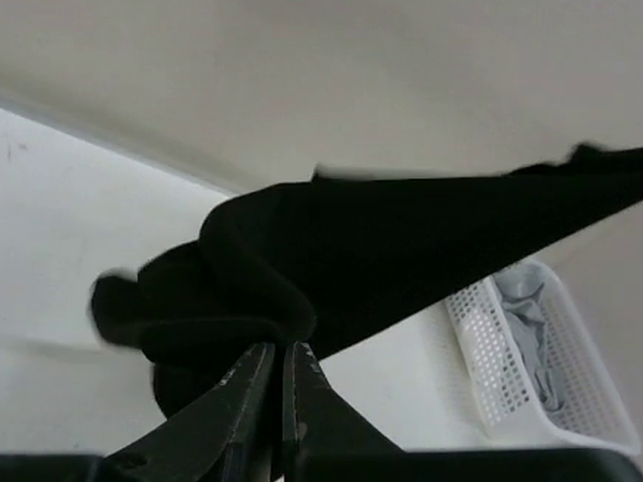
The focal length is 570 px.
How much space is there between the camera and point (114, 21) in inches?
23.29

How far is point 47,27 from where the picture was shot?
58.7 cm

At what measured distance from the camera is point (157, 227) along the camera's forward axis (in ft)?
2.06

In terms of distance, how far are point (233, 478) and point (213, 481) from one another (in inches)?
0.63

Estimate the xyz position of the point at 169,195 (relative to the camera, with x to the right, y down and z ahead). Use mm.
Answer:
(-180, -53, 673)

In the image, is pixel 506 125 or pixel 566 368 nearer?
pixel 506 125

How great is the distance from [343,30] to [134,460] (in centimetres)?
62.1

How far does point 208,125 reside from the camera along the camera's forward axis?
0.70 m

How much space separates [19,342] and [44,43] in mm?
325

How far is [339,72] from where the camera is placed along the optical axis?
0.67m

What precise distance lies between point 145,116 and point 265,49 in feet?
0.54

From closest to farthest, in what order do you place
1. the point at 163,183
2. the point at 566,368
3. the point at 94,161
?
1. the point at 94,161
2. the point at 163,183
3. the point at 566,368

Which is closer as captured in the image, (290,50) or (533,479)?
(533,479)

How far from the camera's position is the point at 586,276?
988 mm

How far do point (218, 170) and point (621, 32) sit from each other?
0.50 m

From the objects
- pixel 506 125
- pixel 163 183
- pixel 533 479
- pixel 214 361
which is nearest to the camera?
pixel 533 479

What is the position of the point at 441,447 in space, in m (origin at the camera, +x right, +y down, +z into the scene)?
(0.149, 0.256, 0.693)

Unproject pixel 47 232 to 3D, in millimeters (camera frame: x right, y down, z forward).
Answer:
(-262, -8, 536)

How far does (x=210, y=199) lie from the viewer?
0.71m

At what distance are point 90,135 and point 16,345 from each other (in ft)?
0.95

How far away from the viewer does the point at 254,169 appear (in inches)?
30.03

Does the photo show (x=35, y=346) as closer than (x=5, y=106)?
Yes

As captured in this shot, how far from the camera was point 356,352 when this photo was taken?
704 millimetres
